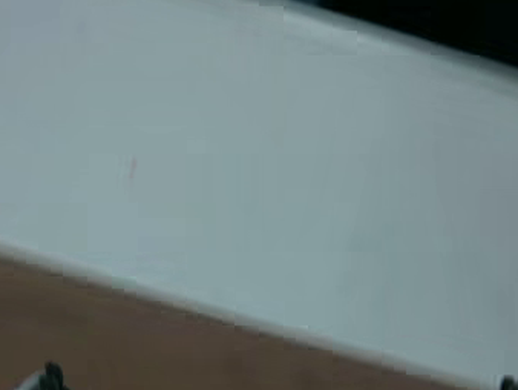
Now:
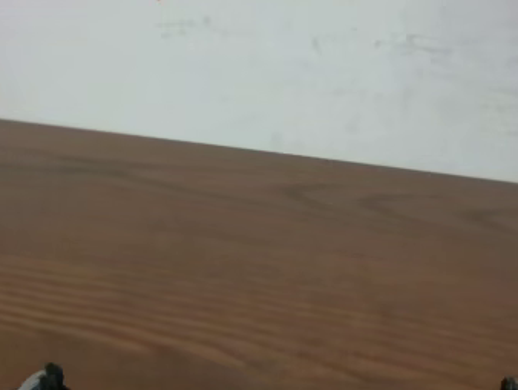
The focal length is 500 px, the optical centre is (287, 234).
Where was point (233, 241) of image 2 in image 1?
out of view
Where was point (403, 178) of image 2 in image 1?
[334, 370]
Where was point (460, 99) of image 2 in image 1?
[393, 304]
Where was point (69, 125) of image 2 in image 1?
[17, 261]
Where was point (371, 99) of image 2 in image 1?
[314, 290]
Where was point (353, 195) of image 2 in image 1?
[283, 383]
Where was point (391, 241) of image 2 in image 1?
out of view
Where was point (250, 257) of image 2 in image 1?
out of view
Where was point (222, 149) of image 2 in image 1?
[165, 312]
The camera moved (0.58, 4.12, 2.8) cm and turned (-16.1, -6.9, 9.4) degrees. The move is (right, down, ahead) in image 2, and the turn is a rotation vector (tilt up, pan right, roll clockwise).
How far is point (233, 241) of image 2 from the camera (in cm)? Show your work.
Match in image 1: out of view, so can't triangulate
Depth ≈ 44.3 cm
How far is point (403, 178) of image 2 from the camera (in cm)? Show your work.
Match in image 1: (334, 370)
Lens distortion: small
Without the rotation = (334, 370) rotated by (16.1, 6.9, -9.4) degrees = (403, 214)
Shift in y = 214 - 178 = 36 px
Pixels from centre = 214 - 234 = -20 px
Depth = (focal length · move down - pixels from centre · move ahead) / shift = (500 · 4.12 - (-20) · 2.8) / 36 = (2060 - (-56)) / 36 = 2116 / 36 = 58.8 cm
